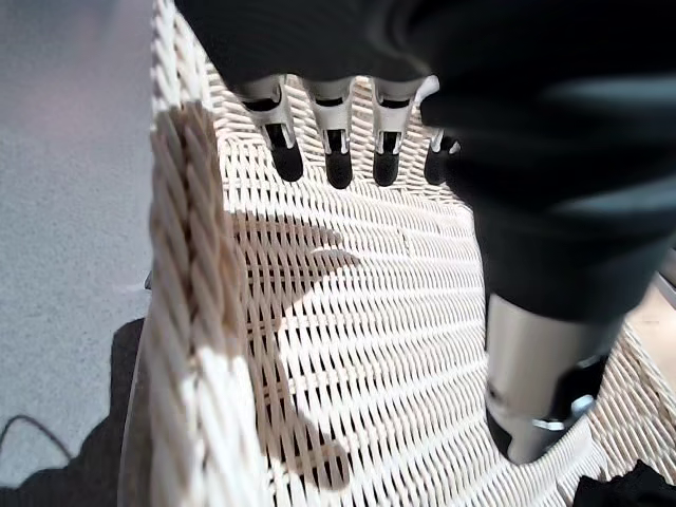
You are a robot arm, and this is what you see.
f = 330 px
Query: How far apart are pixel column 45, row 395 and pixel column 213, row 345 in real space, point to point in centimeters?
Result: 9.7 cm
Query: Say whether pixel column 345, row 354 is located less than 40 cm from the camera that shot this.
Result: Yes
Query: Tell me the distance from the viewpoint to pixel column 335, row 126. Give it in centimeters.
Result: 12.9 cm
